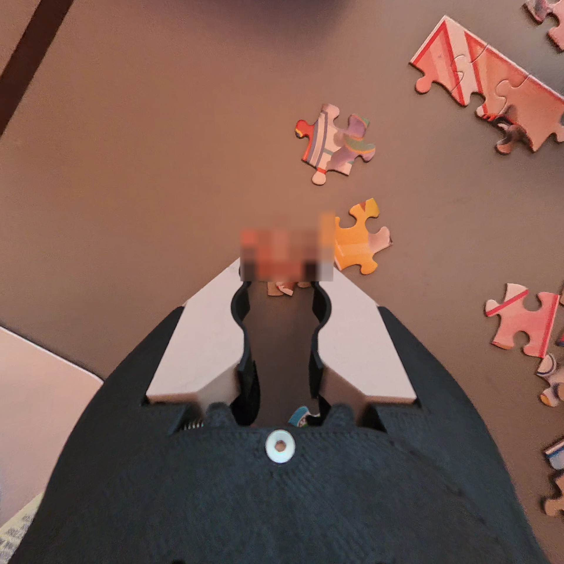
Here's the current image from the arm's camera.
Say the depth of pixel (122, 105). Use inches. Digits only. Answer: 6.2
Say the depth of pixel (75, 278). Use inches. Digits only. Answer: 6.1
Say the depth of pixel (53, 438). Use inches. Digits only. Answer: 6.0
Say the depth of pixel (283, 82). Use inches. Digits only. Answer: 6.1
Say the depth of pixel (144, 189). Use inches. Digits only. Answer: 6.1
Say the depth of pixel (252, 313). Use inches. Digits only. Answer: 6.1
